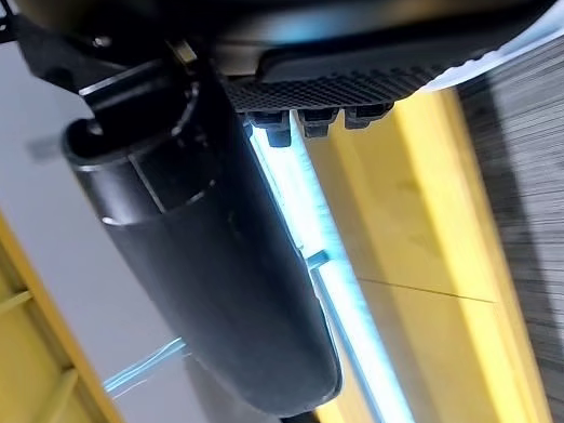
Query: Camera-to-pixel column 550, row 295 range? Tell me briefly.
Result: Maybe 66.0 centimetres.
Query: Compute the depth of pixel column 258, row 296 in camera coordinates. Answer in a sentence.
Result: That's 6.3 centimetres.
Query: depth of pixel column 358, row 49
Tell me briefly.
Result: Estimated at 6.1 centimetres.
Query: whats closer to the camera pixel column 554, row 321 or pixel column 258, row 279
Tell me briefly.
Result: pixel column 258, row 279
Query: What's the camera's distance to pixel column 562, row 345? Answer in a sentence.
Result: The depth is 67.4 centimetres.
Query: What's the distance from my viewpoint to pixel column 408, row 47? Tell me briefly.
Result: Somewhere near 6.2 centimetres.
